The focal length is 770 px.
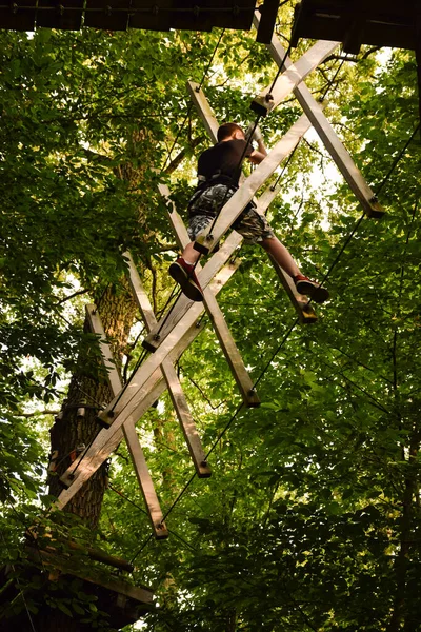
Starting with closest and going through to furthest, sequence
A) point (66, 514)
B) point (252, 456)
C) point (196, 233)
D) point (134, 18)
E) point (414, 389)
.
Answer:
1. point (134, 18)
2. point (196, 233)
3. point (66, 514)
4. point (414, 389)
5. point (252, 456)

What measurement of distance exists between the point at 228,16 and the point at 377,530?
4.41m

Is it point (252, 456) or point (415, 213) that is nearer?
point (415, 213)

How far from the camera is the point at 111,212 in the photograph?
724cm

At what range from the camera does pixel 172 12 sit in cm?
408

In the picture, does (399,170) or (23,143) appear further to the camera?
(399,170)

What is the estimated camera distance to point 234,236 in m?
6.13

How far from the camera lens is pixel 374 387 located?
349 inches

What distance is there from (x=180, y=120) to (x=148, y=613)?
613 cm

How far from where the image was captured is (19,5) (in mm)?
3971

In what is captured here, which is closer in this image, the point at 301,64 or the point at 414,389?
the point at 301,64

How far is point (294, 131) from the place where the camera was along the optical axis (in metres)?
5.81

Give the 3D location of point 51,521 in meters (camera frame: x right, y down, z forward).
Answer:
(-1.29, 1.67, 6.20)

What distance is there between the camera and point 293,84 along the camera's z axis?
5316mm

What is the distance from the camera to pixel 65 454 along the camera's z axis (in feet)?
28.5

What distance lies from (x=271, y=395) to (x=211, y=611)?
3.33 meters

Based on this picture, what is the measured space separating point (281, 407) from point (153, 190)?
8.68 ft

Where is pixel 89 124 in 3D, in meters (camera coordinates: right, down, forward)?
(-1.30, -2.06, 8.25)

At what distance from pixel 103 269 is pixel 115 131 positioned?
8.48 feet

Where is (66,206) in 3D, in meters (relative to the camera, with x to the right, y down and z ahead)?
(-1.30, -0.99, 6.95)

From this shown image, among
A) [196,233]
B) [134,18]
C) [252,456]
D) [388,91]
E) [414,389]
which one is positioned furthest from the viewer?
[252,456]

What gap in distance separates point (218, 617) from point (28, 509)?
1.84 metres

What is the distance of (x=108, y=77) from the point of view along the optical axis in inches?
343
